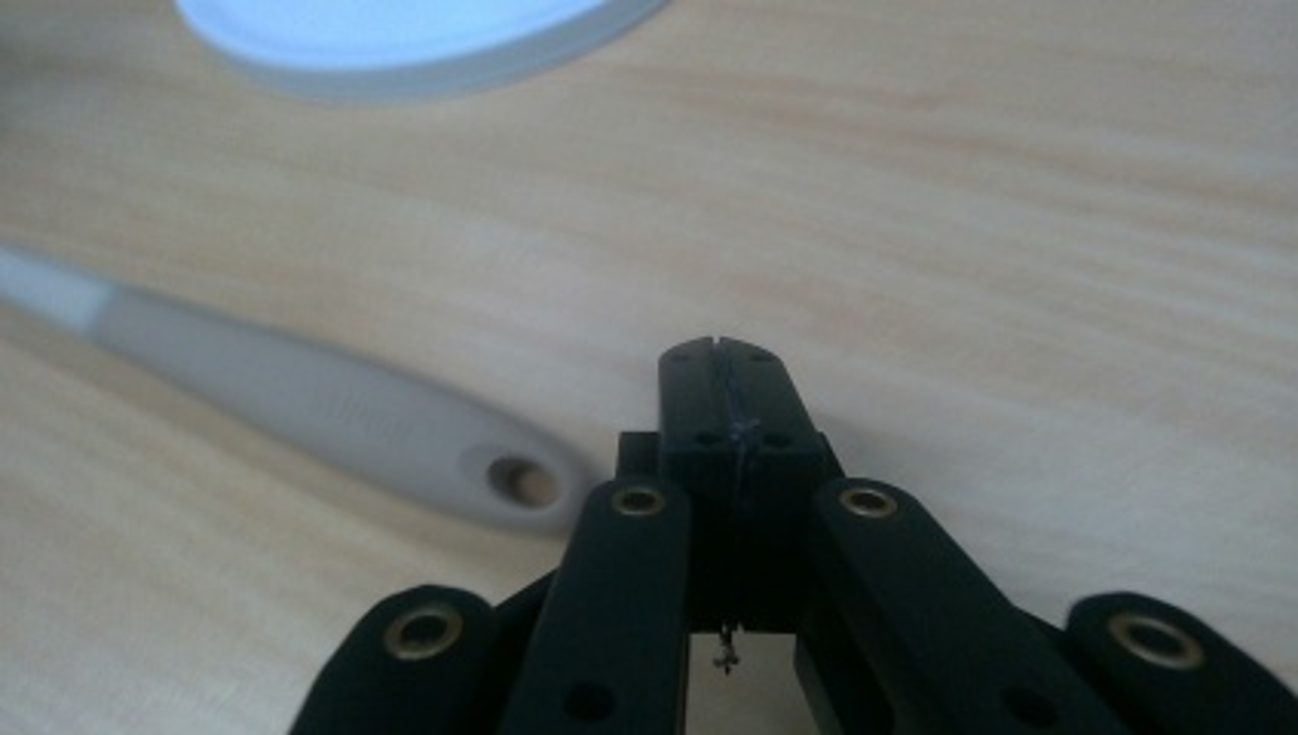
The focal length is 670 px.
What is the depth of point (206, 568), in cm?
13.2
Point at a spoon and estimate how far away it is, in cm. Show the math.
Pixel: (329, 405)
Edge pixels: (270, 431), (305, 339)
Size in pixels = sqrt((305 - 270)^2 + (431 - 339)^2) = 98 px
Real size: about 2.4 cm
Depth = focal length * real size / size in pixels = 670 * 2.4 / 98 = 16.4 cm
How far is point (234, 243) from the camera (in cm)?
18.1
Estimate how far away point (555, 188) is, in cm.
17.8
